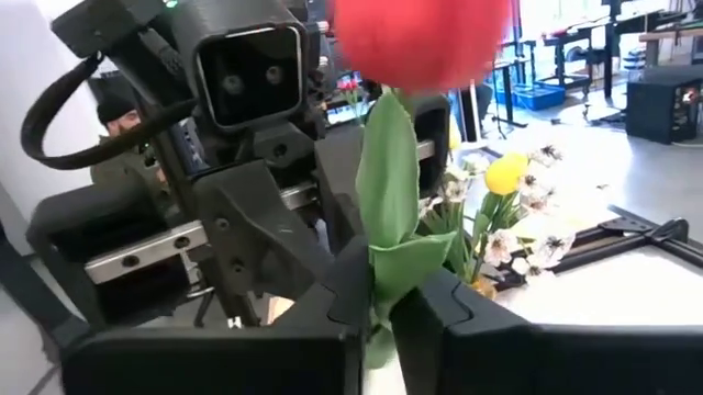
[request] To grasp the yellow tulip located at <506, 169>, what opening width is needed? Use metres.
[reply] I'd say 0.035 metres.
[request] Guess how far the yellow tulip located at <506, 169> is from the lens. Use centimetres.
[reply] It's roughly 38.4 centimetres from the lens.
